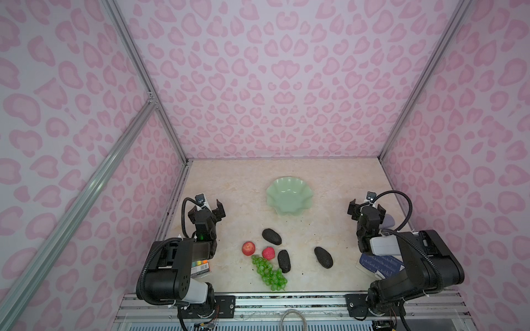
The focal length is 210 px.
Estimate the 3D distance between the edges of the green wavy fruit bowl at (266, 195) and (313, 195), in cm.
22.9
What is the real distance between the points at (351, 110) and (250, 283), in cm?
91.2
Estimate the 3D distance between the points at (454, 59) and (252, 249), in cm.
106.1
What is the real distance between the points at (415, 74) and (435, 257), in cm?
79.9
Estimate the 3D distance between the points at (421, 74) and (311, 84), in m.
0.470
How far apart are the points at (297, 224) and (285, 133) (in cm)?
49.5
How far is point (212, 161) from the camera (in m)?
1.228
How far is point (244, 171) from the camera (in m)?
1.178
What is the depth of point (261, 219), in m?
0.983
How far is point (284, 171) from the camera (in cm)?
117.5
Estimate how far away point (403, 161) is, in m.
1.082
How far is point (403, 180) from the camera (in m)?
1.085
